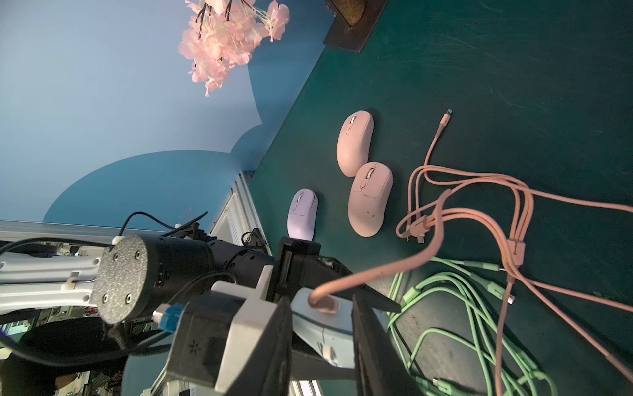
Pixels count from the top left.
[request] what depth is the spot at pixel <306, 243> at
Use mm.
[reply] about 203mm
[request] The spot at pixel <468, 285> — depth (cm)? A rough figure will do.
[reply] about 25cm
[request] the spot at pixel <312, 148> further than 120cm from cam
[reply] no
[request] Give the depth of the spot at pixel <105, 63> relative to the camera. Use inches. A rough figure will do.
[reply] about 17in
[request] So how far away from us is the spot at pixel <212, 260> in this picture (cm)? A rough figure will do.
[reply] about 20cm
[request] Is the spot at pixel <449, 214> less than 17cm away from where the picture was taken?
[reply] no
